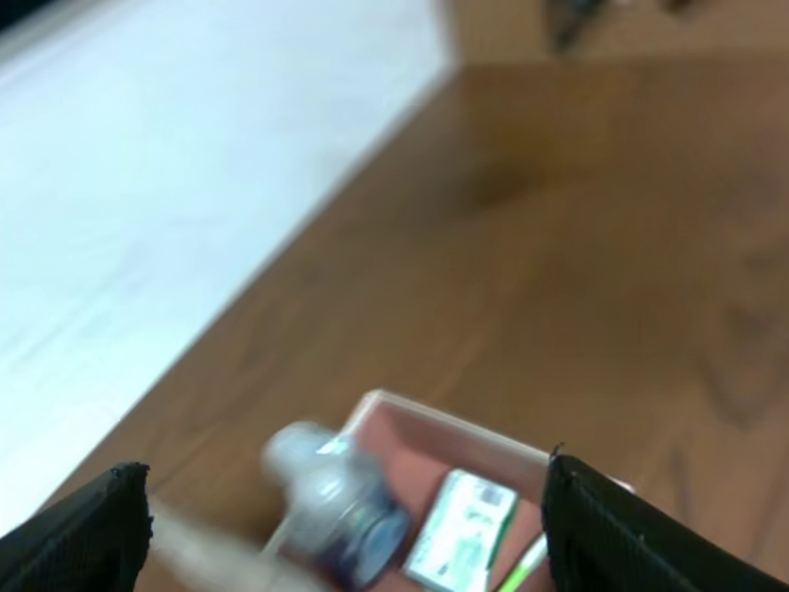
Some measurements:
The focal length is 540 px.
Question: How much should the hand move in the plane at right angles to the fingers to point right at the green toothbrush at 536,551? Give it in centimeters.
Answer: Approximately 3.3cm to the right and 0.1cm down.

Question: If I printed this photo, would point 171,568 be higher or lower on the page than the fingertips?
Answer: In the photo, point 171,568 appears lower than the fingertips.

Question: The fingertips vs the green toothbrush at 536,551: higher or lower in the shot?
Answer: The fingertips are higher in the shot.

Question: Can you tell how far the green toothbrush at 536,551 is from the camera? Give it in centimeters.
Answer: 8.4cm, roughly.

